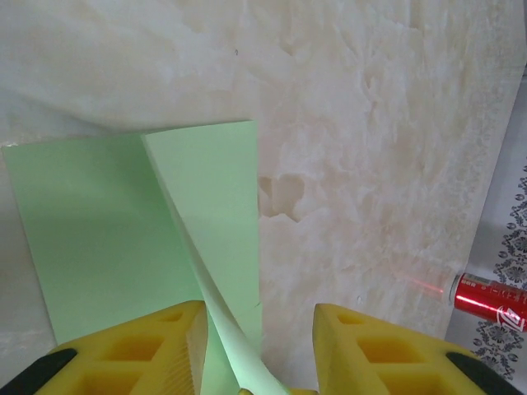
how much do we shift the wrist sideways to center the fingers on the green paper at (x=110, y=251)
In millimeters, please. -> left by 56
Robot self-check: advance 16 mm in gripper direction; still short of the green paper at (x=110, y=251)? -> yes
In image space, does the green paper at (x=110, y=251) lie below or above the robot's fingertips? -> above
